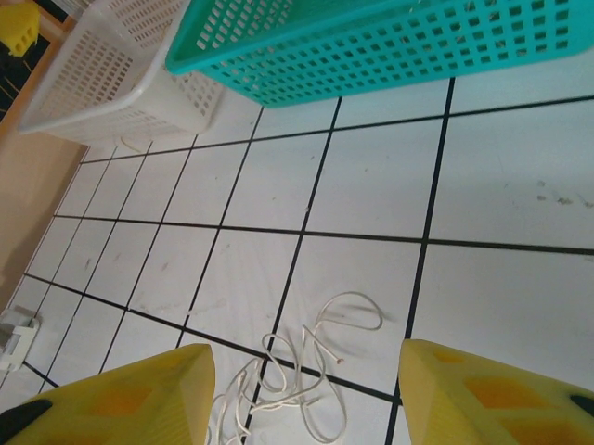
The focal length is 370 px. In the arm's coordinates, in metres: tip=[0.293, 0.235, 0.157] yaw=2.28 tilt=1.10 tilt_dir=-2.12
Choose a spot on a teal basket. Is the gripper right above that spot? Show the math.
Teal basket: pixel (283, 53)
Going straight down, the gripper lands at: (445, 406)
Error right in the image ≈ -0.044 m
Error up in the image ≈ 0.237 m
Image right, in the arm's axes = (cos(yaw), sin(yaw)) = (cos(2.28), sin(2.28)) = (-0.651, 0.759)
Image up, in the arm's axes = (-sin(yaw), cos(yaw)) = (-0.759, -0.651)
Move = error right × image right + error up × image up = -0.044 × (-0.651, 0.759) + 0.237 × (-0.759, -0.651) = (-0.151, -0.188) m
New position = tip + move = (0.293, 0.235) + (-0.151, -0.188) = (0.142, 0.047) m
Length of the move = √((-0.151)² + (-0.188)²) = 0.241 m
Lined up (within 0.02 m)? 0.241 ≥ 0.02, so no
